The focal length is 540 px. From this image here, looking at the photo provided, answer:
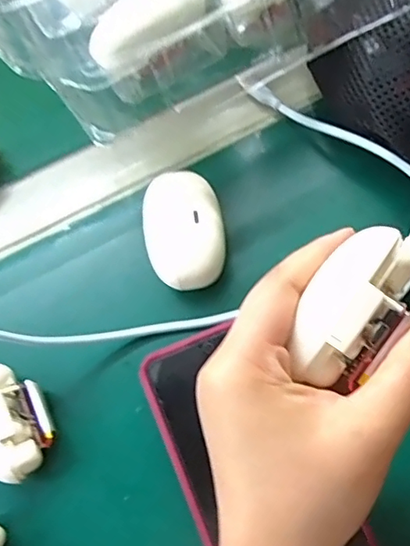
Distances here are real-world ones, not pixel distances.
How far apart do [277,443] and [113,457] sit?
154 millimetres

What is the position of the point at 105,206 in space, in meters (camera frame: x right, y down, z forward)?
(-0.057, -0.037, 0.360)

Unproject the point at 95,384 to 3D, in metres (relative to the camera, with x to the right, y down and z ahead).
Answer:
(-0.061, 0.066, 0.322)

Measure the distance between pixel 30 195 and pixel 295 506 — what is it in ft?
0.900

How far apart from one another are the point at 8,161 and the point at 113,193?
0.241ft

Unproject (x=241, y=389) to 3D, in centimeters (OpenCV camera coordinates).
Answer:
(1.3, 4.1, 18.3)

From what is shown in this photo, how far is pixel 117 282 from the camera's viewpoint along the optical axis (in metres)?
0.338

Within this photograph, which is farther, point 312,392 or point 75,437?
point 75,437

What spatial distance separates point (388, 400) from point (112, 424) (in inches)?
7.18

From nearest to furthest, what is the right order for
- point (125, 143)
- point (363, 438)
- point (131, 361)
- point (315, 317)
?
point (363, 438)
point (315, 317)
point (131, 361)
point (125, 143)

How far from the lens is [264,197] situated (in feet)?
1.153

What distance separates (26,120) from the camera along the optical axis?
1.287 ft

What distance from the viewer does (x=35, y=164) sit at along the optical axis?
38.3cm

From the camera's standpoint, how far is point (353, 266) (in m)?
0.199

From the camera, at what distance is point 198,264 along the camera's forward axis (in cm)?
31.2

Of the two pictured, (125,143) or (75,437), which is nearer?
(75,437)

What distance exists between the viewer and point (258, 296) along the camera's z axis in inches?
7.88

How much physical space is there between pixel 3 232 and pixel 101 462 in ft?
0.512

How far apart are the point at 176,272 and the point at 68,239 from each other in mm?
79

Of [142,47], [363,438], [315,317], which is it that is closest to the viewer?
[363,438]

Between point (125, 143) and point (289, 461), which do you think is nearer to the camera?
point (289, 461)

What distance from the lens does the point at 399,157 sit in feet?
1.023

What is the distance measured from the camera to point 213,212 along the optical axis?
32.1 cm
